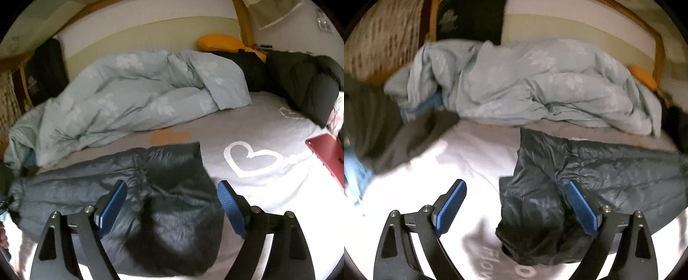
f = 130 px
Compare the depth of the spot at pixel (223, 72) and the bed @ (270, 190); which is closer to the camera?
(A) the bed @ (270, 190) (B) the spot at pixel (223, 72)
(A)
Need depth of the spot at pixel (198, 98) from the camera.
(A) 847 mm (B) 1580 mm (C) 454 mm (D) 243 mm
(C)
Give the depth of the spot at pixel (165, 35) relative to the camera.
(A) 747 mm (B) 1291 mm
(A)
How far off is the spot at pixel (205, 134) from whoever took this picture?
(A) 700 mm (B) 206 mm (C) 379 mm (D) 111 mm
(C)
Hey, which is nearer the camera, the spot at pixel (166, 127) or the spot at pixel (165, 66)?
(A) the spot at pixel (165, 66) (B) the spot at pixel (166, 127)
(B)
